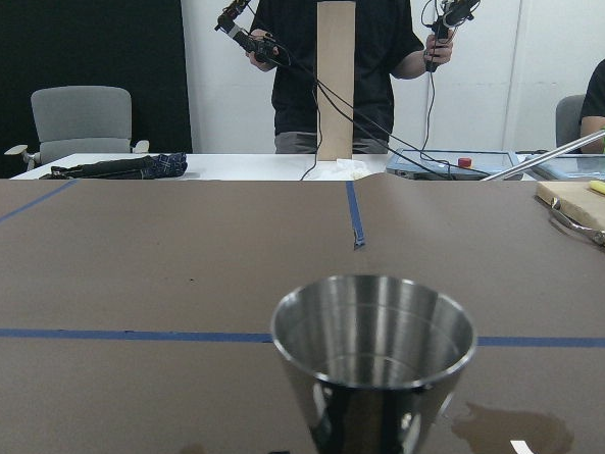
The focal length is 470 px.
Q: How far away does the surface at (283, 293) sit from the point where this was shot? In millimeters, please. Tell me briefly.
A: The z-distance from the camera to the surface at (283, 293) is 372 millimeters.
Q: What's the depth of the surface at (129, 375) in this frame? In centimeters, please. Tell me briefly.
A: The distance from the camera to the surface at (129, 375) is 28.1 centimeters.
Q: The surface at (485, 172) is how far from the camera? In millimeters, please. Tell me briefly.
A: In camera coordinates, the surface at (485, 172) has a depth of 1010 millimeters.
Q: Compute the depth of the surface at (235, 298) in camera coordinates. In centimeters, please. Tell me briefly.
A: Along the camera's viewing axis, the surface at (235, 298) is 36.6 centimeters out.
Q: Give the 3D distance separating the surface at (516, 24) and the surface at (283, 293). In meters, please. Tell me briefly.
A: The real-world distance between the surface at (516, 24) and the surface at (283, 293) is approximately 2.477 meters.
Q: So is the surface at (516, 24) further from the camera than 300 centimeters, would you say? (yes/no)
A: no
